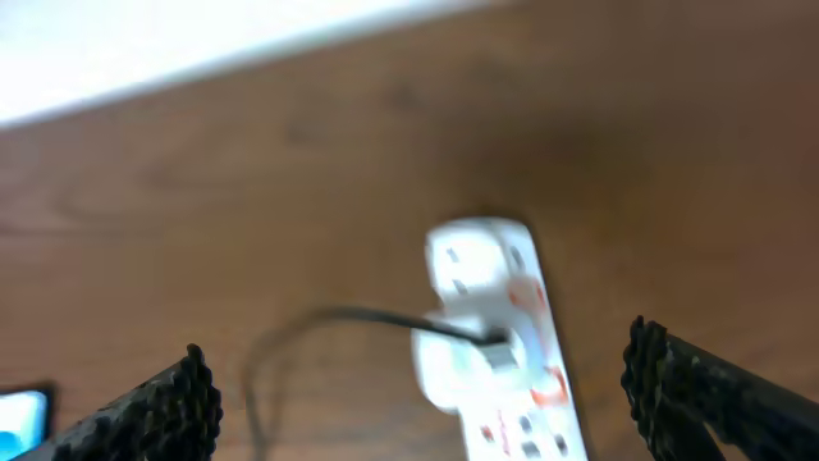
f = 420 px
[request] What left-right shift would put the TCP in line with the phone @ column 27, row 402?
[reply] Probably 0.301 meters left.
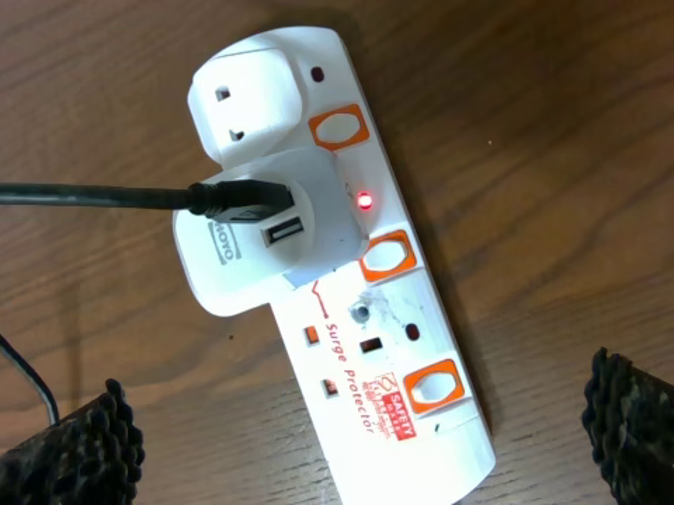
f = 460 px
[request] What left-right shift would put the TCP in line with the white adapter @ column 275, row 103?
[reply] Probably 0.028 meters left.
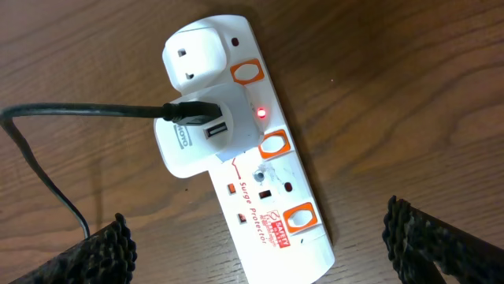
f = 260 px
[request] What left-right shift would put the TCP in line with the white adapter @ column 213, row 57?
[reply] Probably 0.027 meters left.
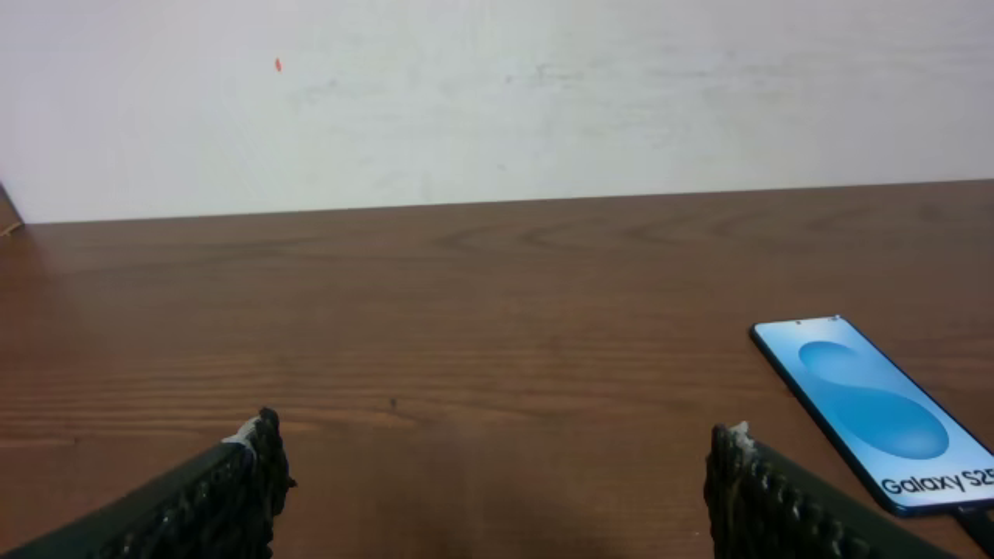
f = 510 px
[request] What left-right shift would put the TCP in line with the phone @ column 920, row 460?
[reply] Probably 0.230 meters right.
